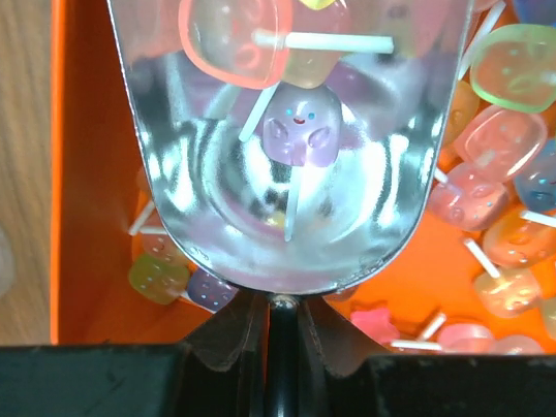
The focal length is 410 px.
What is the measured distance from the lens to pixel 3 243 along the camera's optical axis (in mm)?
171

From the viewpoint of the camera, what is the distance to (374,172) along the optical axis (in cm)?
8.8

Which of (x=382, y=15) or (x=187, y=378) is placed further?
(x=382, y=15)

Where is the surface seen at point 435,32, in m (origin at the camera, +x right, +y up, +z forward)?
(0.029, 0.032, 0.074)

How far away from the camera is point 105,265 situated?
0.132m

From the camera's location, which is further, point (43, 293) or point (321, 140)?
point (43, 293)

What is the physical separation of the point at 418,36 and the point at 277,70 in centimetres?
2.7

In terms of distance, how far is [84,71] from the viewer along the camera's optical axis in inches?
3.30

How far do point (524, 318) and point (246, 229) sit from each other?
4.89 inches

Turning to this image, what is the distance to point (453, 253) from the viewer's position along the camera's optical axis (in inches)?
5.68

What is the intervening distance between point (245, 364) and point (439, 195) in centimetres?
8.6

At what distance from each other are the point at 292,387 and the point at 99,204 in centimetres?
7.1

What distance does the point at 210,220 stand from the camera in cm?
9.7

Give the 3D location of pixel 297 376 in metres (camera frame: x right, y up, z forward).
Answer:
(0.005, -0.042, 0.100)

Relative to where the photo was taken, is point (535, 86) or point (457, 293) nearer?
point (535, 86)

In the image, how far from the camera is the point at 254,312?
0.328 feet

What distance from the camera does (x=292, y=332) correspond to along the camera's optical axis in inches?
3.97

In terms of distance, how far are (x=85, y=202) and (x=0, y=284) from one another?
0.397ft

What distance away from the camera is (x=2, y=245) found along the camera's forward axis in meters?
0.171

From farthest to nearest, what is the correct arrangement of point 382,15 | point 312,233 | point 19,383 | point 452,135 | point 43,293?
point 43,293 > point 452,135 > point 312,233 > point 382,15 > point 19,383

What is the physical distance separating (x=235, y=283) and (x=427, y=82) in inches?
2.46

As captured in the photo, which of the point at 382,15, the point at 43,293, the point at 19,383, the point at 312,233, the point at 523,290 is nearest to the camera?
the point at 19,383

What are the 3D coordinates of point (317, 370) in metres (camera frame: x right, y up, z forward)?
(0.006, -0.025, 0.061)
